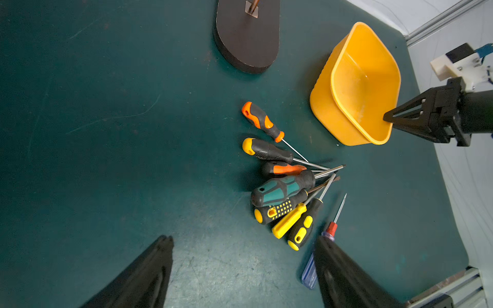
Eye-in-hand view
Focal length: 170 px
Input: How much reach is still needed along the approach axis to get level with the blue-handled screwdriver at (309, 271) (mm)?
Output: 96
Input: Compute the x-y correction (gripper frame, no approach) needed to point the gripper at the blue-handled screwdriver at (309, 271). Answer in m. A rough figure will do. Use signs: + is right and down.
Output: (+0.10, +0.19)
